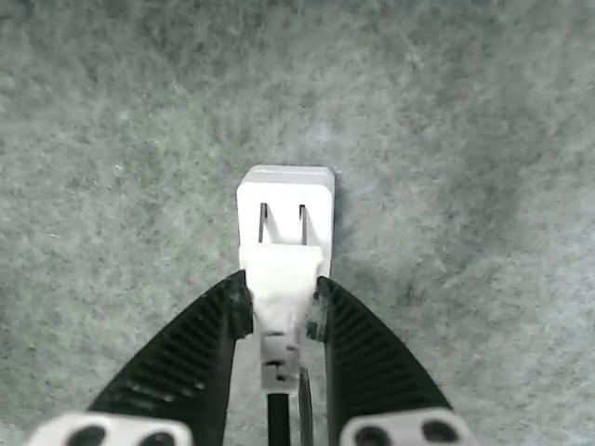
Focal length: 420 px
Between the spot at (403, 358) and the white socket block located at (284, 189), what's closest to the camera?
the spot at (403, 358)
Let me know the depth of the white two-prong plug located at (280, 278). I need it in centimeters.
About 12 cm.
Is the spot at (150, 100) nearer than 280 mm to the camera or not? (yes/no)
yes
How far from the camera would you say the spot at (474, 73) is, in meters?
It's roughly 0.14 m from the lens.
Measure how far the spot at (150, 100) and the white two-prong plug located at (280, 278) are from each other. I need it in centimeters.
I'd say 7 cm.
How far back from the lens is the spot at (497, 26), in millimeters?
Somewhere near 127 mm.
